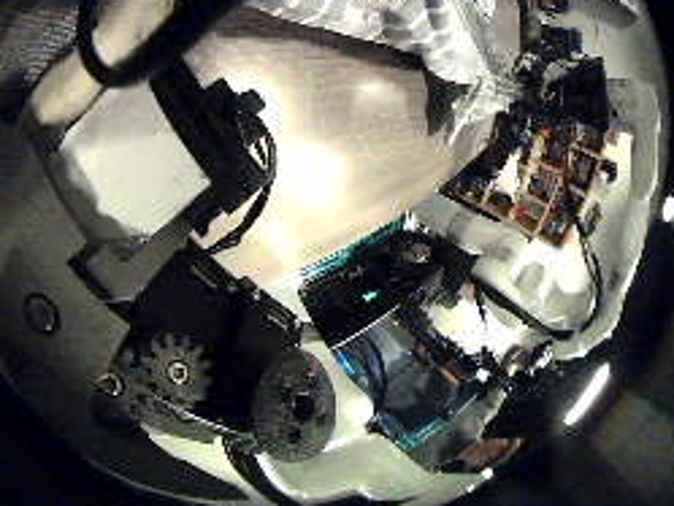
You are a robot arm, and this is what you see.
Operator: How far are the surface at (290,36) and the surface at (280,169) from each other?
Options: 13 cm | 9 cm
Robot: 13 cm
Operator: Find the depth of the surface at (290,36).
Options: 6 cm | 17 cm | 10 cm
Robot: 10 cm
Operator: Next: the surface at (277,109) or the surface at (253,277), which is closer to the camera?
Options: the surface at (253,277) | the surface at (277,109)
Robot: the surface at (277,109)
Operator: What distance is the surface at (364,93) from the camera at?
Options: 35 cm | 9 cm | 18 cm | 66 cm
Robot: 18 cm
Operator: Are the camera and the surface at (280,136) separated by more than 40 cm?
Options: Yes | No
Robot: No
